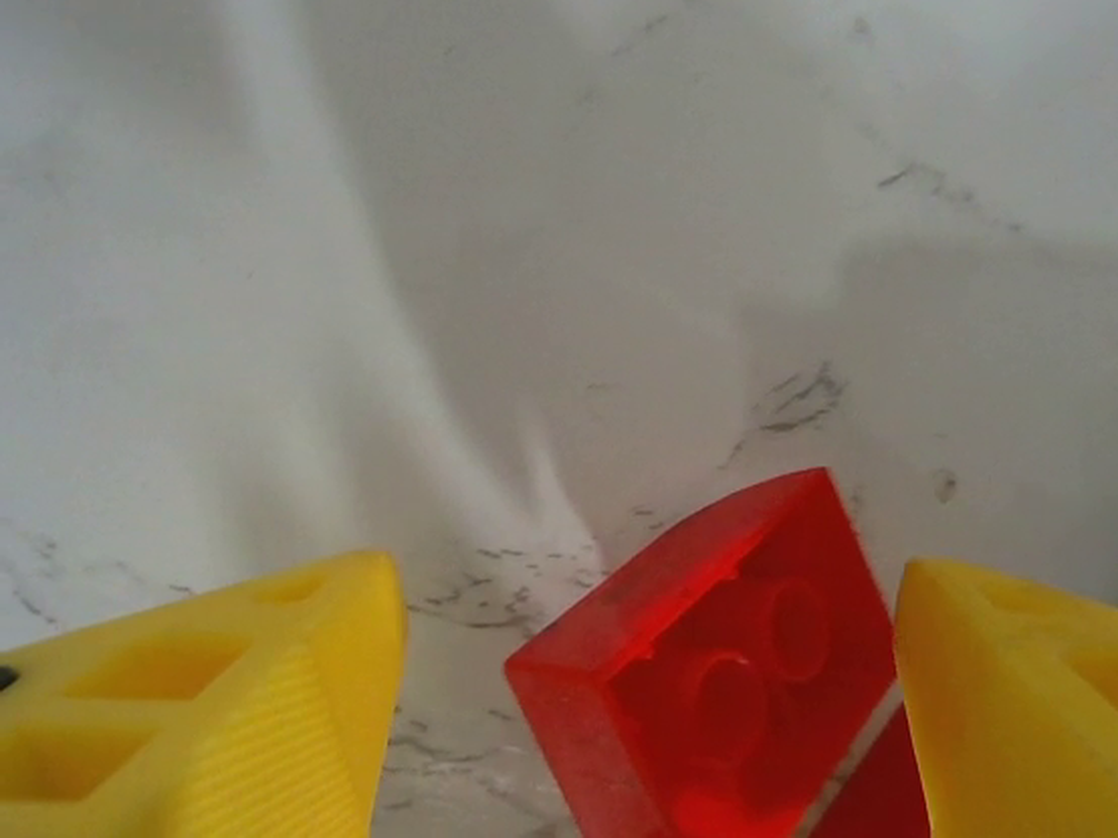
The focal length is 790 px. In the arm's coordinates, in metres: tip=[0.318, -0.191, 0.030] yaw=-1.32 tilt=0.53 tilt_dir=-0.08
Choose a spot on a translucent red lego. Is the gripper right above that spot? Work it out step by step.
Translucent red lego: at (707, 679)
Where the gripper would land: (651, 596)
Gap right in the image ≈ 0.006 m
Gap up in the image ≈ -0.010 m
Image right, in the arm's axes = (cos(yaw), sin(yaw)) = (cos(-1.32), sin(-1.32)) = (0.248, -0.969)
Image up, in the arm's axes = (-sin(yaw), cos(yaw)) = (0.969, 0.248)
Move = gap right × image right + gap up × image up = 0.006 × (0.248, -0.969) + (-0.010) × (0.969, 0.248) = (-0.008, -0.008) m
Goal = tip + move = (0.318, -0.191) + (-0.008, -0.008) = (0.310, -0.199) m
Length of the move = √((-0.008)² + (-0.008)²) = 0.011 m
Lined up (within 0.02 m)? 0.011 < 0.02, so yes
